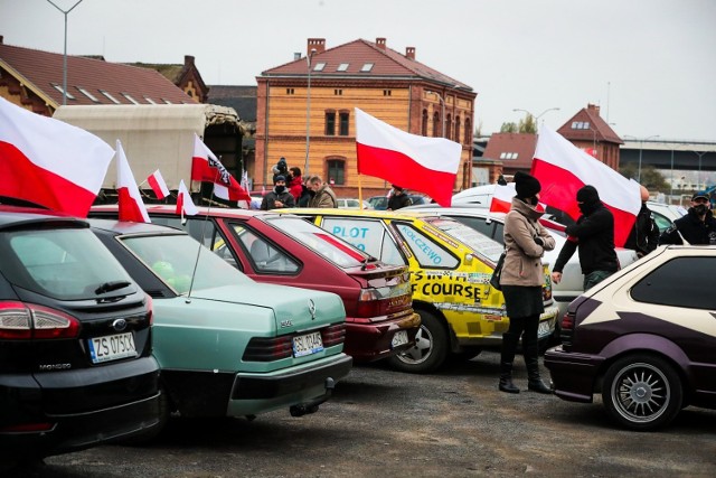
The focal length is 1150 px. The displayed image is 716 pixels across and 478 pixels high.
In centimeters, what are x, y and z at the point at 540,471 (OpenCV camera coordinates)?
(119, 152, 748)

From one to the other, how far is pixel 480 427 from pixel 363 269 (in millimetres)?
1803

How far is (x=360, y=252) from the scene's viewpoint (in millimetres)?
10422

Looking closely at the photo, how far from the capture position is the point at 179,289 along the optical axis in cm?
771

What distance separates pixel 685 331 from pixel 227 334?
367cm

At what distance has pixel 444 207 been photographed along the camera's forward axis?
50.0 ft

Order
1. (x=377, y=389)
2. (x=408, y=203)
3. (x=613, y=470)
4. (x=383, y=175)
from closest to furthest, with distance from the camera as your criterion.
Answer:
(x=613, y=470) → (x=377, y=389) → (x=383, y=175) → (x=408, y=203)

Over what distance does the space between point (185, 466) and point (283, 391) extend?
770mm

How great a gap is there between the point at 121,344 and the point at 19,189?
292cm

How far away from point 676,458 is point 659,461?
0.19 m

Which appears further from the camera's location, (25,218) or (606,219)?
(606,219)

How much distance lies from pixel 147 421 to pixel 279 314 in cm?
137

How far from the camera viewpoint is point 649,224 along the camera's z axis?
1508 centimetres

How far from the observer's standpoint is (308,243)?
991 centimetres

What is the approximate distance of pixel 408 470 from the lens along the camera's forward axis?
7.37m

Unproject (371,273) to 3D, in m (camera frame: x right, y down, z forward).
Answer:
(0.12, 0.30, 9.91)

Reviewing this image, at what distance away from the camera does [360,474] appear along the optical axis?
722 cm

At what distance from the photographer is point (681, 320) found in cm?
885

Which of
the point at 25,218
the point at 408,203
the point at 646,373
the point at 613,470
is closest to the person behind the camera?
the point at 25,218

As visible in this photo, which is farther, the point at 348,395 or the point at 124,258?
the point at 348,395

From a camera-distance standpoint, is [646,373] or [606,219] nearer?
[646,373]

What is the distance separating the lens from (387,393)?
10430mm

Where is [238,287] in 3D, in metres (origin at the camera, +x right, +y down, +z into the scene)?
(-0.83, 0.33, 7.98)
